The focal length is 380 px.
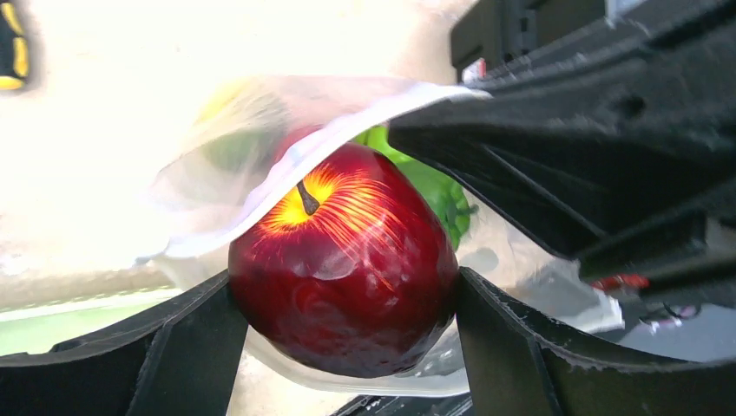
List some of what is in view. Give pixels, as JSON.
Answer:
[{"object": "zip-top bag", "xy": [261, 130]}]

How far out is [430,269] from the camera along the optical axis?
0.373 feet

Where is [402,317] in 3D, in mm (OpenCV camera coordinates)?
(9, 31, 109)

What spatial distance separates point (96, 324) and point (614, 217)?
1.214ft

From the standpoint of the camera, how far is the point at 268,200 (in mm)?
113

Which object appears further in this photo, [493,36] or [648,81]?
[493,36]

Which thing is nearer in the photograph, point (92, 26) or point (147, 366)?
point (147, 366)

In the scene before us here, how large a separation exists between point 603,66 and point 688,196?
0.119ft

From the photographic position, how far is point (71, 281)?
0.994 feet

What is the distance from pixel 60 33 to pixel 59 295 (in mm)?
213

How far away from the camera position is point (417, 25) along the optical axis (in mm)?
400

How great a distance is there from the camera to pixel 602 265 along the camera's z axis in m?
0.12

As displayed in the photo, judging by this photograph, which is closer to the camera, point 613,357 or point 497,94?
point 613,357

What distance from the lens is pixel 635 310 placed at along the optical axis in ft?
1.59

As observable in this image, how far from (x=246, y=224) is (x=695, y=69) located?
114 millimetres

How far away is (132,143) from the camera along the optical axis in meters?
0.32

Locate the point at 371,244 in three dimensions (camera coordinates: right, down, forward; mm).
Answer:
(0, 10, 106)

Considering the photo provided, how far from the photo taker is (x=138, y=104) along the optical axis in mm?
318
